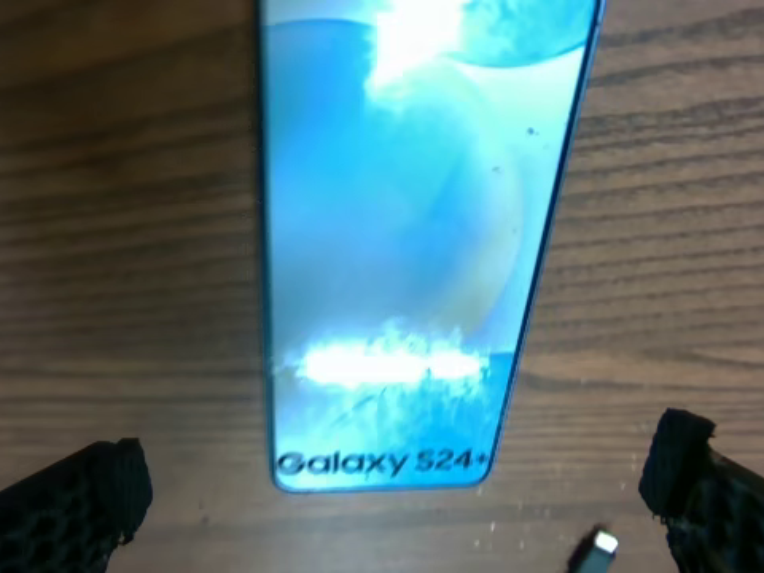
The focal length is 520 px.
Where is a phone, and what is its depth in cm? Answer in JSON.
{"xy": [420, 89], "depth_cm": 11.6}
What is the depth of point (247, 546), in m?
0.193
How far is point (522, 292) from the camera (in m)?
0.145
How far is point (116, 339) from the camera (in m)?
0.147
